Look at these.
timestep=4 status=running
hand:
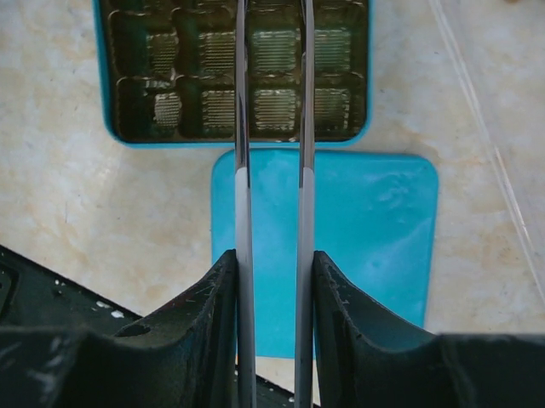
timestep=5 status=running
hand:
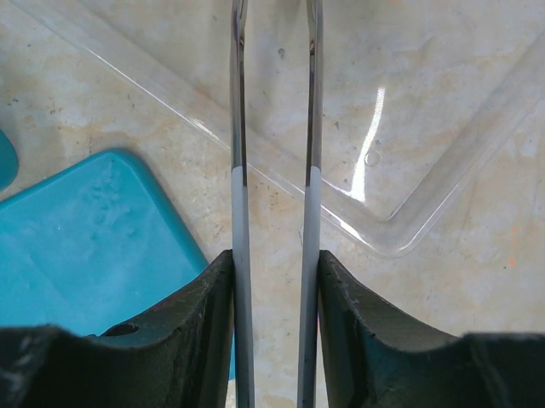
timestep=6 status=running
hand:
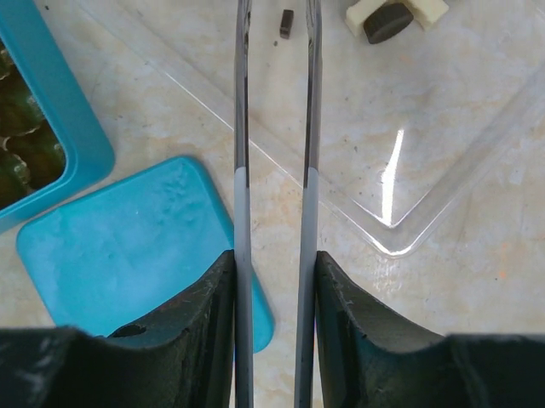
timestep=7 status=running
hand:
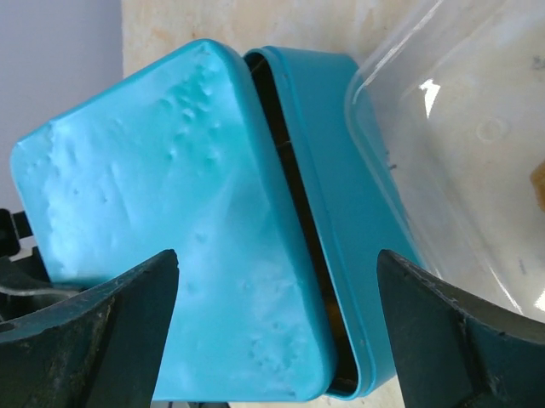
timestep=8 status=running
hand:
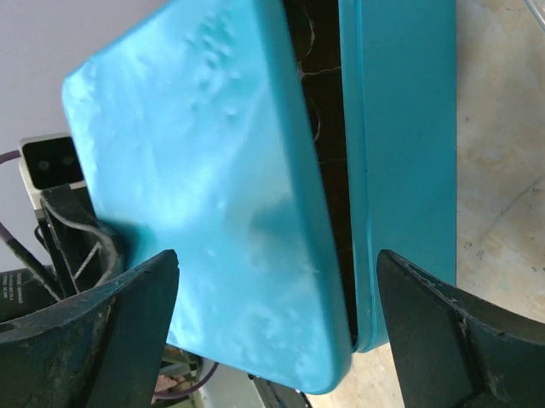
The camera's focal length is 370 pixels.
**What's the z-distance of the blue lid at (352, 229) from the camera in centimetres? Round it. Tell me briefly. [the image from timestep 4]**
Close to 30 cm.

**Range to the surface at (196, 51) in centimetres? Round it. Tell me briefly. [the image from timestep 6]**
Close to 30 cm.

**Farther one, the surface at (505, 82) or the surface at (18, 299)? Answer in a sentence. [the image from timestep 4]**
The surface at (18, 299) is deeper.

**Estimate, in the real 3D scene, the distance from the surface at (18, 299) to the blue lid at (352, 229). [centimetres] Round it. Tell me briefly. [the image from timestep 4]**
Approximately 32 cm.

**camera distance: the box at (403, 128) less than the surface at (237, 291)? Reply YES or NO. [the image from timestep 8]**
YES

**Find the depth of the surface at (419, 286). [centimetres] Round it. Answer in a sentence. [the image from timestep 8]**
I'd say 10 cm.

